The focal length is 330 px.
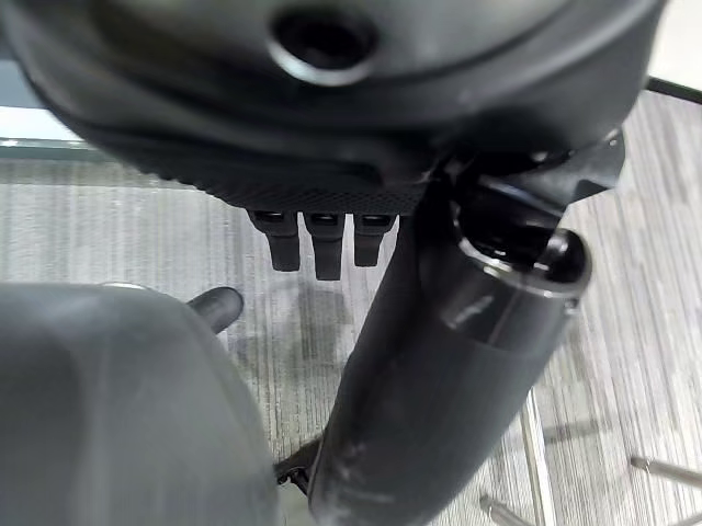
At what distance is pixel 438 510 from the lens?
0.09 metres

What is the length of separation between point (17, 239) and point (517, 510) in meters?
0.98

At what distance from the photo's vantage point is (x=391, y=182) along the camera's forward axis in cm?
6.6

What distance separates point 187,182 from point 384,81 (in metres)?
0.04

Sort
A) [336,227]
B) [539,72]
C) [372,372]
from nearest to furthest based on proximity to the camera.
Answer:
[539,72] < [372,372] < [336,227]

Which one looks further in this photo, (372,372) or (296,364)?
(296,364)

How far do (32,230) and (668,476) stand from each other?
47.50 inches

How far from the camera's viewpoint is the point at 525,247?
67 millimetres

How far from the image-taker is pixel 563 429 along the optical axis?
0.69 meters

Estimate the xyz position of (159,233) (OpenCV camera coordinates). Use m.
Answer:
(-0.345, -0.070, 0.554)

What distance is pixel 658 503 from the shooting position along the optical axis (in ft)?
2.35

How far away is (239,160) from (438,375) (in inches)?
2.28

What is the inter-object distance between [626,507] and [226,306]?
91.0cm

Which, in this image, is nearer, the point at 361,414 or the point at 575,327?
the point at 361,414

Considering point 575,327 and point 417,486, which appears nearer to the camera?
point 417,486

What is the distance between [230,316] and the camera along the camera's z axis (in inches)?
20.58

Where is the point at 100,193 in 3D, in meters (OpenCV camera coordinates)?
(-0.431, -0.133, 0.538)

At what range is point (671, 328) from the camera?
2.628 feet

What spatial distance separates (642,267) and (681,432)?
390 millimetres

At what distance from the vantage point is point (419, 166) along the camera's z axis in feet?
0.20

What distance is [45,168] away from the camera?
52.1cm

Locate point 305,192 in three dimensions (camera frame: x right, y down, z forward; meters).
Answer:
(-0.013, -0.018, 0.071)

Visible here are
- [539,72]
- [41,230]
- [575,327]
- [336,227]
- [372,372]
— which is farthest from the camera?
[575,327]
